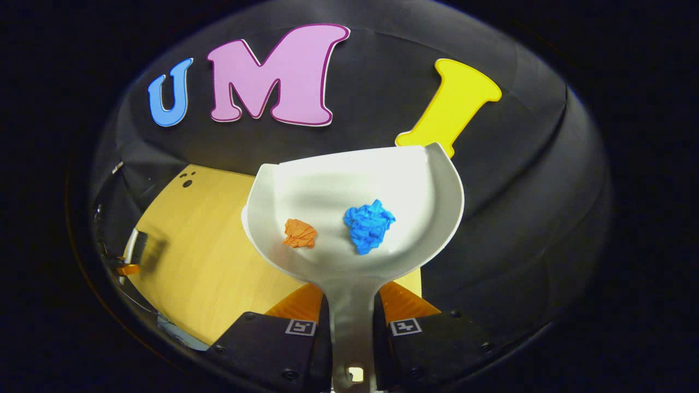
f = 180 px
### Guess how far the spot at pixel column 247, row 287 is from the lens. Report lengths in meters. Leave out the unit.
0.274

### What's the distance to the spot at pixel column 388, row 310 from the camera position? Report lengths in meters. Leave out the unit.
0.080

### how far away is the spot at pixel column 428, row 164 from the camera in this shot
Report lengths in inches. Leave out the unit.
6.5

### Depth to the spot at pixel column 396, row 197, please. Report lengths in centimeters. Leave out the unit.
16.3

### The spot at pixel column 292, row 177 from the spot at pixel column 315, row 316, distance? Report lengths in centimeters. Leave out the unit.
15.5

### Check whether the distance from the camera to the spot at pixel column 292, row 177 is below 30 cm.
yes

